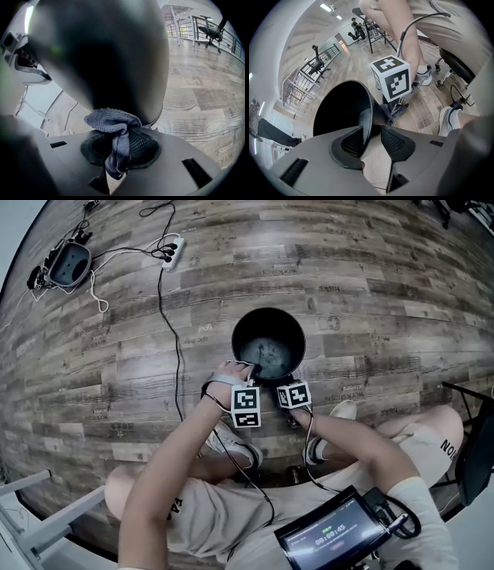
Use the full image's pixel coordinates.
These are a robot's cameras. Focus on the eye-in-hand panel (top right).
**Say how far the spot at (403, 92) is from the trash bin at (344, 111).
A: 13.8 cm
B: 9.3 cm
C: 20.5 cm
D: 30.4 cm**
C

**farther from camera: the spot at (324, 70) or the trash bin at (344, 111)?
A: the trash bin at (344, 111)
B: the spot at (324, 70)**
B

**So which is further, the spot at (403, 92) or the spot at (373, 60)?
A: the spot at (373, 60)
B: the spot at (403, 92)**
A

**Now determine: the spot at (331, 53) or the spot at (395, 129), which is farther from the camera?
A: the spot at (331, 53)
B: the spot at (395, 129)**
A

